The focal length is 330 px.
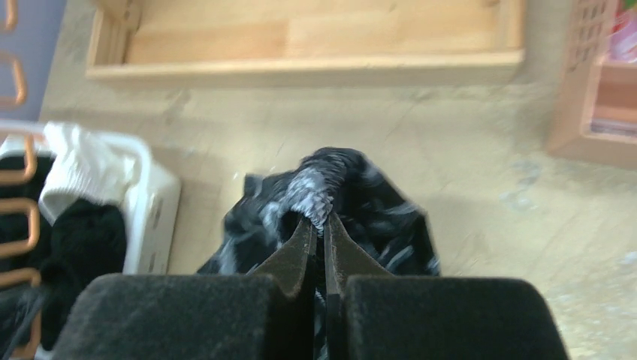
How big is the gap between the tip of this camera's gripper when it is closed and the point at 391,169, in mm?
258

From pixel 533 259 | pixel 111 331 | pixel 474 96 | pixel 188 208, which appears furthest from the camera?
pixel 188 208

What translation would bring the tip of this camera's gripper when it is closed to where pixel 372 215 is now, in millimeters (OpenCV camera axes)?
(26, 0, 20)

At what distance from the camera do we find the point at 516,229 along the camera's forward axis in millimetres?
349

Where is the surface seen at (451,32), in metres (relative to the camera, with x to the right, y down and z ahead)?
(0.151, -0.181, 0.384)

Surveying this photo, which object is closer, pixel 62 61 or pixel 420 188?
pixel 420 188

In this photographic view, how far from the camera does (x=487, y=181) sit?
1.186ft

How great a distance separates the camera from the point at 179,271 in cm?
45.4

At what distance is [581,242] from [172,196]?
48.2 cm

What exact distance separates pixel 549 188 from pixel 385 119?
0.634ft

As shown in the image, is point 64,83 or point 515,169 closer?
point 515,169

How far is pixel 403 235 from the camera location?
0.179 metres

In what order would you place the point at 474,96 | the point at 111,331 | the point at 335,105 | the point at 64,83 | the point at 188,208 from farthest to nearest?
the point at 64,83, the point at 188,208, the point at 335,105, the point at 474,96, the point at 111,331

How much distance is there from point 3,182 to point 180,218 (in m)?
0.194

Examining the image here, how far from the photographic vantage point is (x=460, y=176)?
37.0 cm

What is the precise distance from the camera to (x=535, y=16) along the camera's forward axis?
36.6 cm

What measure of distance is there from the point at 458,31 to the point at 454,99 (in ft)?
0.267

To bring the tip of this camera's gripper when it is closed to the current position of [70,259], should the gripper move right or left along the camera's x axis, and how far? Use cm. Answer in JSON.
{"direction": "left", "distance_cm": 24.2}

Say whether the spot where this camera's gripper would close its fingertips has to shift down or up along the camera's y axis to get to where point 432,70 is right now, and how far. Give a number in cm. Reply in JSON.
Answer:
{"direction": "up", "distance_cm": 13.8}

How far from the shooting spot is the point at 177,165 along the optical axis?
476 millimetres

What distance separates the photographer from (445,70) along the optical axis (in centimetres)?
34.3

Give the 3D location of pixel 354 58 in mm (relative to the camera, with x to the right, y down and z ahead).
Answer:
(34, -142, 364)

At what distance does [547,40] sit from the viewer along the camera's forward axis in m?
0.360

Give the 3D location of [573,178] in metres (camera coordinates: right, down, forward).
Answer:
(0.262, -0.007, 0.339)

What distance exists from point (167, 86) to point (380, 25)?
0.317 meters

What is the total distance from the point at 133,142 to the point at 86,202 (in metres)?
0.083

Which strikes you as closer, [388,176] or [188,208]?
[388,176]
